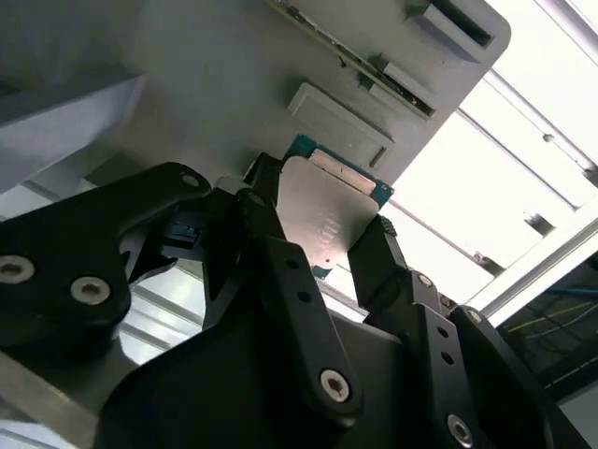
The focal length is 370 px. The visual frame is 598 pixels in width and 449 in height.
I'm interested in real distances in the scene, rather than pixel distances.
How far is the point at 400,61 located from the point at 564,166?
11.9 cm

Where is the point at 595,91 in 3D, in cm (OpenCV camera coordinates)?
(15.6, -6.8, 19.1)

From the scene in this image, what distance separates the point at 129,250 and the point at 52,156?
7.7 cm

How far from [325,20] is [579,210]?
0.19 m

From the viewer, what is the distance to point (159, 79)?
18.5 centimetres

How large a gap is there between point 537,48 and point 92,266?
21.6cm

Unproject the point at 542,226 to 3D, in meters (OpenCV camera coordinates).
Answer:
(0.155, 0.003, 0.232)

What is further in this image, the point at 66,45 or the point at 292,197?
the point at 66,45

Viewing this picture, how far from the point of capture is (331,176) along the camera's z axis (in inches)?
5.65

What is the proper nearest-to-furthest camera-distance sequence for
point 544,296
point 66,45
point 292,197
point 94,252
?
point 94,252 < point 292,197 < point 66,45 < point 544,296

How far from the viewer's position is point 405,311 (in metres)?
0.11

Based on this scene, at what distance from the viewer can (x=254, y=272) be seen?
0.09m

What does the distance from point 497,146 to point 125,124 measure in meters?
0.20

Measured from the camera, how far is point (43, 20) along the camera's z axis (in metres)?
0.17

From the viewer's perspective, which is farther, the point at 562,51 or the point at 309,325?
the point at 562,51

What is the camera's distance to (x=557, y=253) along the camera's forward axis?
238mm

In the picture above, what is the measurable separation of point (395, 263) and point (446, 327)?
36 mm

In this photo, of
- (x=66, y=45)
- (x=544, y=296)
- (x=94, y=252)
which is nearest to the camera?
(x=94, y=252)

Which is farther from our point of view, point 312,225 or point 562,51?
point 562,51

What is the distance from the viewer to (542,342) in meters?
1.36

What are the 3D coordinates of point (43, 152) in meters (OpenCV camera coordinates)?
(-0.088, -0.024, 0.127)

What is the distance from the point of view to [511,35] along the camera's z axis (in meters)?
0.17

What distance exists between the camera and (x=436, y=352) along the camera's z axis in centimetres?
8.5
